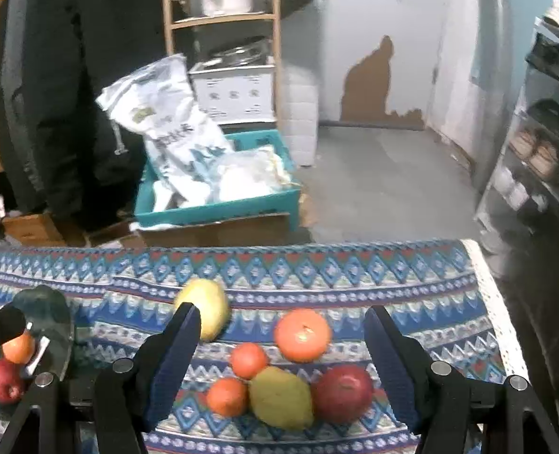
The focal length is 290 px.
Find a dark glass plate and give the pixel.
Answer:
(53, 322)

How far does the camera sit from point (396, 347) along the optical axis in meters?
0.082

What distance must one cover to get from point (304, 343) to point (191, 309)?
233mm

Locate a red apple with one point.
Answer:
(3, 380)

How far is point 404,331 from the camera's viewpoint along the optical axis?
35.2cm

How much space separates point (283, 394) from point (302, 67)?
1053 millimetres

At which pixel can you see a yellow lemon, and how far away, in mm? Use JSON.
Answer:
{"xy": [282, 398], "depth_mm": 253}

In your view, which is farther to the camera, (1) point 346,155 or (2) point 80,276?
(1) point 346,155

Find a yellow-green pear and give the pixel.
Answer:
(205,311)

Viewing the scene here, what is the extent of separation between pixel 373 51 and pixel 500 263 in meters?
1.240

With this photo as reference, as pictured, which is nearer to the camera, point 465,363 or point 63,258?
point 465,363

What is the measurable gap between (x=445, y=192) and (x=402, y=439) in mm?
1198

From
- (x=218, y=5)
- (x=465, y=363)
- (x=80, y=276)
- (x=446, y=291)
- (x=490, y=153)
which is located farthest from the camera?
(x=490, y=153)

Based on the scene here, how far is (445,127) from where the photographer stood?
149.6cm

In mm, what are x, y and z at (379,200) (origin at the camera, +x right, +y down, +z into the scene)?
(408, -111, 1139)

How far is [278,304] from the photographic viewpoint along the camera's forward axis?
0.387m

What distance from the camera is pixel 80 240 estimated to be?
0.921 metres

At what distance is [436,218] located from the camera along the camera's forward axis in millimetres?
1059

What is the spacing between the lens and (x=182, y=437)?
25.2cm

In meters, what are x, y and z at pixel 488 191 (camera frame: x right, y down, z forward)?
(0.828, -0.148, 0.933)

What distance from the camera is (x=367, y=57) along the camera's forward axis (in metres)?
1.359
